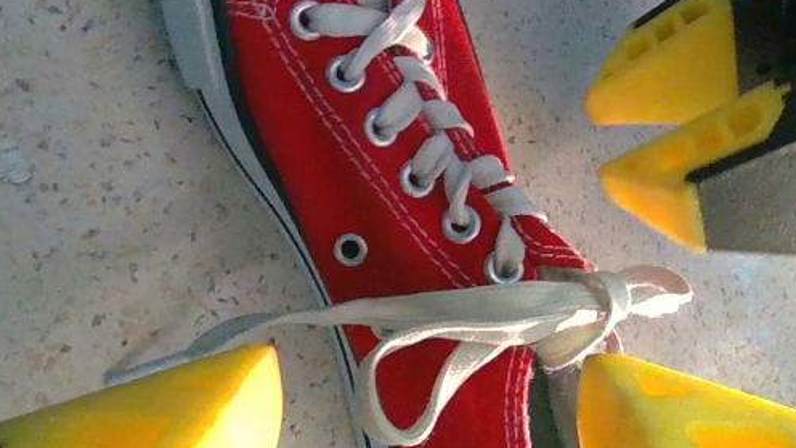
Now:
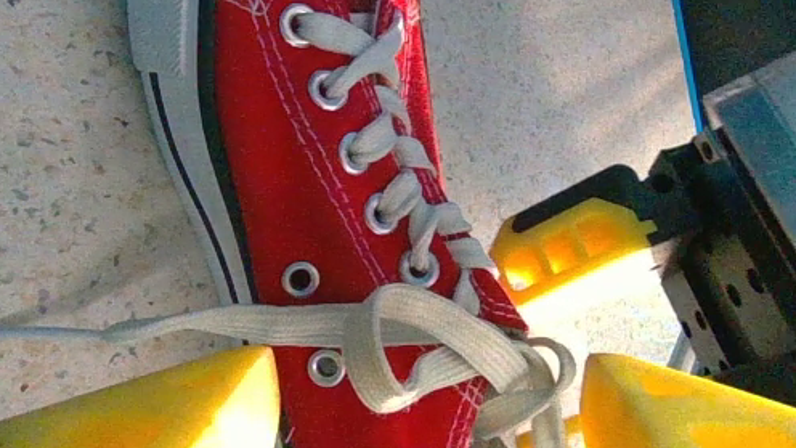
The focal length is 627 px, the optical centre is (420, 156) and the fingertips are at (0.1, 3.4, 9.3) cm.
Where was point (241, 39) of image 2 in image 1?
[257, 45]
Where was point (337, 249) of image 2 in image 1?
[378, 217]
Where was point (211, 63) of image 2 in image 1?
[235, 72]
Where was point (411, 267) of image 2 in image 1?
[453, 223]
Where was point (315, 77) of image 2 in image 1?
[331, 64]
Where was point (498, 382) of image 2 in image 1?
[543, 335]
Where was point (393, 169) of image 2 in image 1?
[422, 134]
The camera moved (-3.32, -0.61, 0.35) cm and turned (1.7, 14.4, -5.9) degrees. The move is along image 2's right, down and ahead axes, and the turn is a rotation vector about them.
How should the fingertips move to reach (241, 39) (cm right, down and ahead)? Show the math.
Match in image 1: (257, 45)
Lens distortion: small
With the camera's turn undone = (257, 45) rotated by (-1.7, -14.4, 5.9) degrees = (88, 27)
Disparity in x = 88 - 241 = -153 px
Pixels from centre = 88 - 420 = -332 px
Depth = (focal length * move right - pixels from centre * move ahead) / disparity = (627 * (-3.32) - (-332) * 0.35) / (-153) = (-2081.64 - (-116.2)) / (-153) = -1965.44 / (-153) = 12.8 cm
Right of the camera = (x - centre x) * depth / focal length = (241 - 420) * 12.8 / 627 = -3.7 cm
Down from the camera = (y - centre y) * depth / focal length = (39 - 156) * 12.8 / 627 = -2.4 cm
From the fingertips = (right, down, depth) - fingertips = (-3.7, -2.4, 12.8) - (0.1, 3.4, 9.3) = (-3.8, -5.8, 3.5) cm
Between the fingers? no
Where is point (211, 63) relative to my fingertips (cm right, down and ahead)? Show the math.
Match in image 1: (235, 72)
Lens distortion: small
With the camera's turn undone = (235, 72) rotated by (-1.7, -14.4, 5.9) degrees = (58, 53)
Disparity in x = 58 - 211 = -153 px
Pixels from centre = 58 - 420 = -362 px
Depth = (focal length * move right - pixels from centre * move ahead) / disparity = (627 * (-3.32) - (-362) * 0.35) / (-153) = (-2081.64 - (-126.7)) / (-153) = -1954.94 / (-153) = 12.8 cm
Right of the camera = (x - centre x) * depth / focal length = (211 - 420) * 12.8 / 627 = -4.3 cm
Down from the camera = (y - centre y) * depth / focal length = (63 - 156) * 12.8 / 627 = -1.9 cm
From the fingertips = (right, down, depth) - fingertips = (-4.3, -1.9, 12.8) - (0.1, 3.4, 9.3) = (-4.4, -5.3, 3.5) cm
Between the fingers? no
